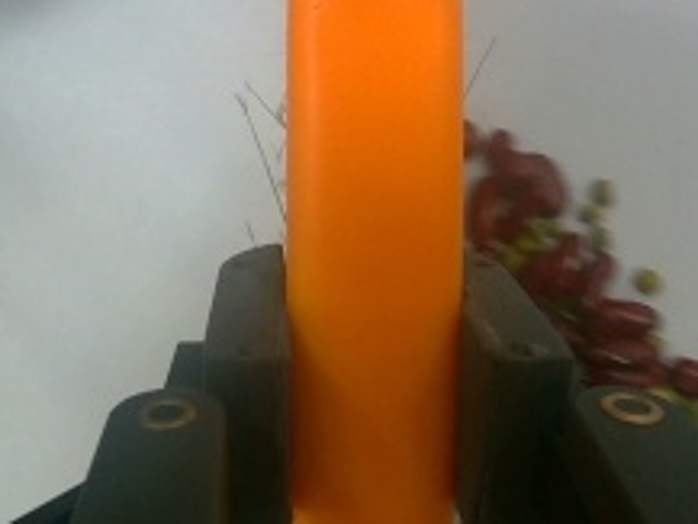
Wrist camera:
Operator: What is the direct line distance between the surface at (278, 425) and the surface at (477, 1)?
[A] 9 inches [B] 3 inches [C] 5 inches
Robot: C
Operator: If I'm looking through this camera, how far away is the surface at (204, 24)?
[A] 8 inches [B] 4 inches
Robot: A
Operator: From the camera, how far is the surface at (278, 425)?
[A] 3 inches [B] 1 inch [C] 2 inches
Robot: A
Operator: What's the range from the camera to the surface at (541, 384)?
[A] 3 inches [B] 1 inch
Robot: A
Operator: is the camera less than 3 inches away from the surface at (191, 226)
[A] Yes [B] No
Robot: B
